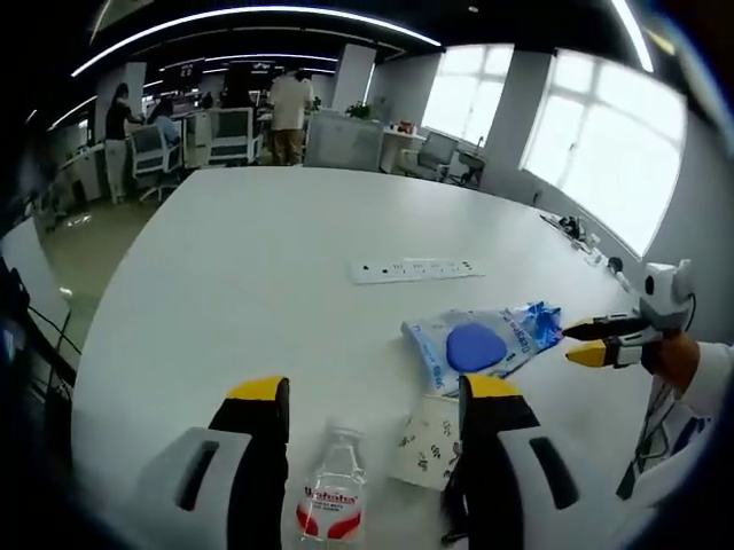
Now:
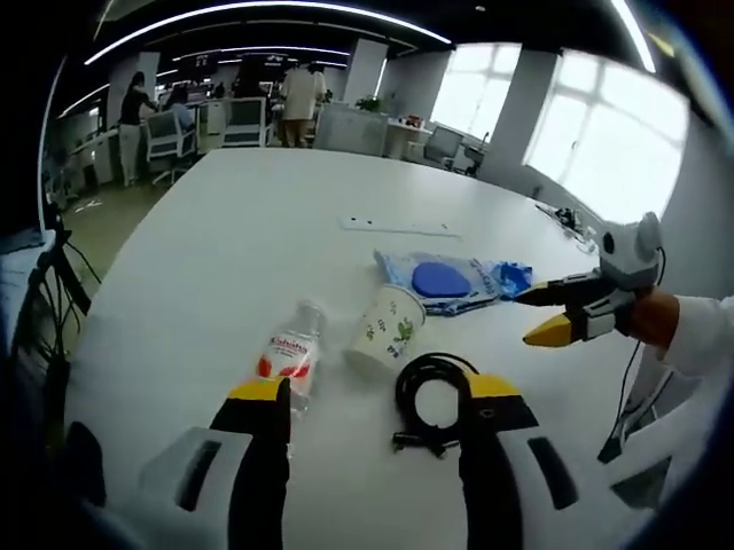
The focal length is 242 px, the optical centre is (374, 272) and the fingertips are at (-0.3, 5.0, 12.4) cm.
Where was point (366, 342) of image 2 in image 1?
[419, 472]
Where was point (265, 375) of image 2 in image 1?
[309, 532]
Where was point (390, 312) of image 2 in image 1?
[444, 434]
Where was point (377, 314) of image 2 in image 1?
[429, 438]
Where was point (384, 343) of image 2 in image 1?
[440, 469]
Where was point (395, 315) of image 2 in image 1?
[449, 436]
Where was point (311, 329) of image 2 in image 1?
[352, 466]
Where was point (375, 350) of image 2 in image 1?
[431, 480]
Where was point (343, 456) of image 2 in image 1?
out of view
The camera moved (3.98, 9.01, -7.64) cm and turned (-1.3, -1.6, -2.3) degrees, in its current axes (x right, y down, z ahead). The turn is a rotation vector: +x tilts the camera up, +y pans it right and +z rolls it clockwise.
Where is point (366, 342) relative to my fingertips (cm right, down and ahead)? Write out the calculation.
Match in image 1: (419, 472)
Lens distortion: too large to triangulate
Depth ≈ 21.5 cm
Right of the camera = (x − centre x) × depth / focal length = (366 − 374) × 21.5 / 242 = -0.7 cm
Down from the camera = (y − centre y) × depth / focal length = (342 − 272) × 21.5 / 242 = 6.2 cm
Offset = (right, down, depth) − fingertips = (-0.7, 6.2, 21.5) − (-0.3, 5.0, 12.4) = (-0.4, 1.2, 9.1) cm
Is that point where the fingertips would close? no
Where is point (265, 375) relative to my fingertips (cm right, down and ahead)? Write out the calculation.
Match in image 1: (309, 532)
Lens distortion: too large to triangulate
Depth ≈ 16.5 cm
Right of the camera ≈ -8.6 cm
Down from the camera ≈ 8.1 cm
Offset = (right, down, depth) − fingertips = (-8.6, 8.1, 16.5) − (-0.3, 5.0, 12.4) = (-8.3, 3.1, 4.1) cm
Is that point where the fingertips would close? no
